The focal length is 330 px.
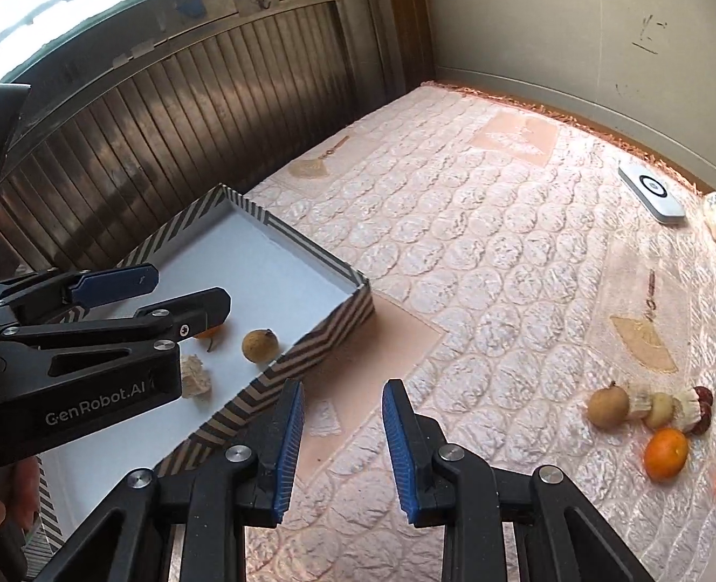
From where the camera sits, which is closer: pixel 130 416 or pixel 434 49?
pixel 130 416

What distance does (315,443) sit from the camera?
18.6cm

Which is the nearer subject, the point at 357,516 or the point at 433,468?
the point at 433,468

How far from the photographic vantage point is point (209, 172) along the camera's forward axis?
437 mm

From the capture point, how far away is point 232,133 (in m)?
0.435

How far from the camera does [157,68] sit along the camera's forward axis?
0.295 meters

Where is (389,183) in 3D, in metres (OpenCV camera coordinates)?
(0.033, -0.112, 0.335)

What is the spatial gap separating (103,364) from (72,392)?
1.4 cm

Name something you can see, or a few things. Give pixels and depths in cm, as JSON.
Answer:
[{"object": "brown fruit", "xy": [607, 406], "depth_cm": 14.7}]

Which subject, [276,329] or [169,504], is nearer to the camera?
[169,504]

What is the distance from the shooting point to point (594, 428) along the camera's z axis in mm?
158

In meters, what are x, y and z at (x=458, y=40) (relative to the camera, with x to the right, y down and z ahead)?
(0.229, -0.551, 0.556)

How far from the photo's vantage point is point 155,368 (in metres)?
0.084

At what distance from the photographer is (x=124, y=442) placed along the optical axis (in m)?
0.196

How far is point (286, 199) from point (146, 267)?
203mm

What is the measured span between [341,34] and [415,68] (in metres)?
0.206

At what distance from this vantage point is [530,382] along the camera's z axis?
18.8cm

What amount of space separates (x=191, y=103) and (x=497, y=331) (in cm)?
45.3
